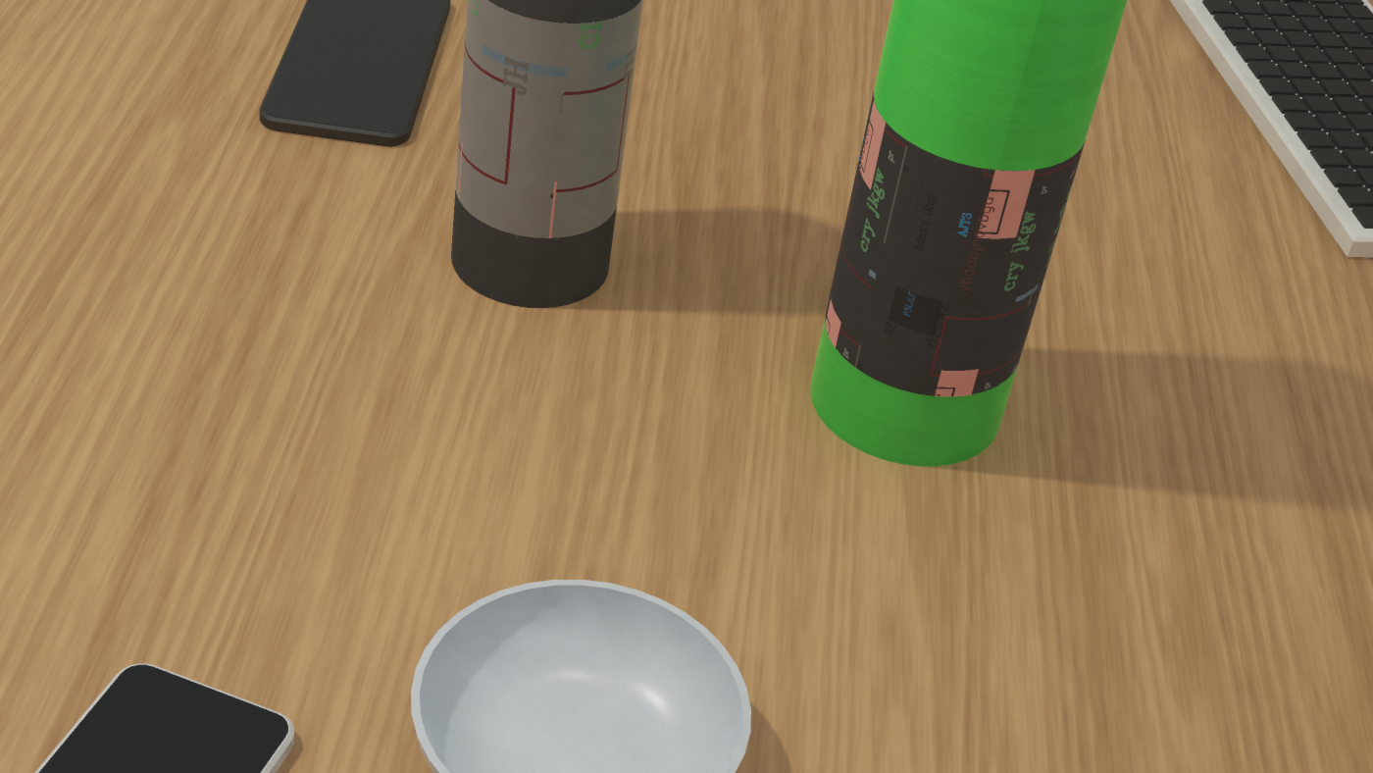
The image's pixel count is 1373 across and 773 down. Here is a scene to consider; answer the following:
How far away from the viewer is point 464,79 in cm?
87.3

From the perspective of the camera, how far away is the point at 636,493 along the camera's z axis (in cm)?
82.8

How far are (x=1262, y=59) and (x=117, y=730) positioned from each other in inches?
31.19

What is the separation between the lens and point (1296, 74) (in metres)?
1.162

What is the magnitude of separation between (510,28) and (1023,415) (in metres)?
0.291

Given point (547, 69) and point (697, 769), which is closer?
point (697, 769)

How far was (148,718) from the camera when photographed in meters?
0.692

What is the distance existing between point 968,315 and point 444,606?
9.64 inches

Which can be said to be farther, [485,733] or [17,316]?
[17,316]

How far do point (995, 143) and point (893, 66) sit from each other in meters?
0.051

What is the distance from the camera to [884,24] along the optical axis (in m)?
1.180

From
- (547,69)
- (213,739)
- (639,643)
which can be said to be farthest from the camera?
(547,69)

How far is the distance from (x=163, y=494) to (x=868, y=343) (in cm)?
29.8

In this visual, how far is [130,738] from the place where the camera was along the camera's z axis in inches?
26.93

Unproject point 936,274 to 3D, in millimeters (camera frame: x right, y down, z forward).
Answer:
(102, -46, 801)

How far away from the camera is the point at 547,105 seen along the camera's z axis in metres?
0.849

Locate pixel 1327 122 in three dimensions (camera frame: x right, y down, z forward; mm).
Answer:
(365, -151, 1121)

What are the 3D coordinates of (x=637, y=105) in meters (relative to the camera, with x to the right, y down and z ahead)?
(-0.026, -0.153, 1.071)

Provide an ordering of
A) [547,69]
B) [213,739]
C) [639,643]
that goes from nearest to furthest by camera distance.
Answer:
[213,739], [639,643], [547,69]

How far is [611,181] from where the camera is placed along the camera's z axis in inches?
35.31

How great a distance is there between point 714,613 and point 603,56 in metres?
0.244

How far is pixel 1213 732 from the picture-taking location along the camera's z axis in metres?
0.764
